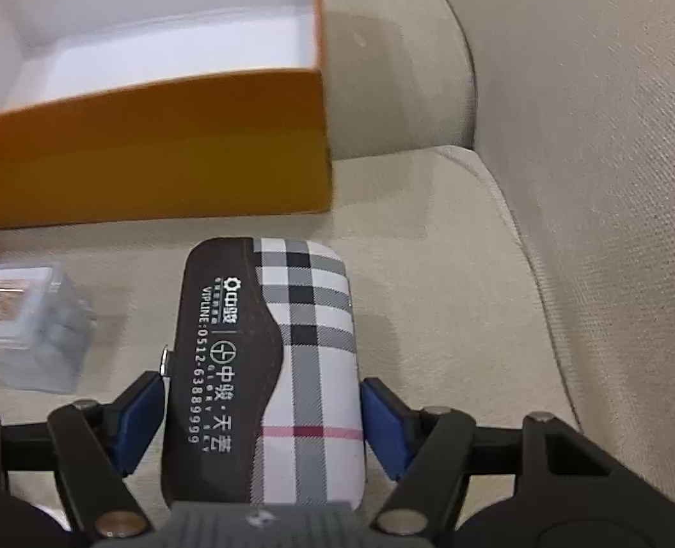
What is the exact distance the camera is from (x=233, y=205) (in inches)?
10.85

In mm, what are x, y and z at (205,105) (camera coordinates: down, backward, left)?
(-75, -198, 57)

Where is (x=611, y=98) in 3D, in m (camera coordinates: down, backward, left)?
(-0.091, -0.213, -0.149)

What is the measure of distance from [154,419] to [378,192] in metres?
0.22

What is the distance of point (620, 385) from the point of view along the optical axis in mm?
200

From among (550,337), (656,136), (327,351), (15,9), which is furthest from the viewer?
(15,9)

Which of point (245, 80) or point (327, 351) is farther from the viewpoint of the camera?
point (245, 80)

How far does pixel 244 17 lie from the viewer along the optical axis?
36.1 centimetres

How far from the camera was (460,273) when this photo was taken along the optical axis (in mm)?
263

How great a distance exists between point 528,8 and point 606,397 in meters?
0.26

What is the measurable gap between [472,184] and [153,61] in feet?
0.87

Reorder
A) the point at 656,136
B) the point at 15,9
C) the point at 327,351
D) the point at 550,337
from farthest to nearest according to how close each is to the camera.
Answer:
the point at 15,9 → the point at 550,337 → the point at 656,136 → the point at 327,351

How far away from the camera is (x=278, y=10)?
0.36m

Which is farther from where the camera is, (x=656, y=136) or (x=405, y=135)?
(x=405, y=135)

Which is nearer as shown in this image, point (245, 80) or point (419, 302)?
point (245, 80)

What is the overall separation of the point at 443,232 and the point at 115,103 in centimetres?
19.5

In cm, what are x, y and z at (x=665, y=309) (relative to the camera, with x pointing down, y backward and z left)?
(1.6, -17.9, -14.9)

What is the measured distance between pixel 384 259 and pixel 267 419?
157 millimetres

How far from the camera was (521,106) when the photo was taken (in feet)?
0.99

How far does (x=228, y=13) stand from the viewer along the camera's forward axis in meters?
0.36

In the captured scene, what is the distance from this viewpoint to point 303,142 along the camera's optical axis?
0.750ft

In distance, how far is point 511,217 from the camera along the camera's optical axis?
0.31 meters

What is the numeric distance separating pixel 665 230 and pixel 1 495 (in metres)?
0.24
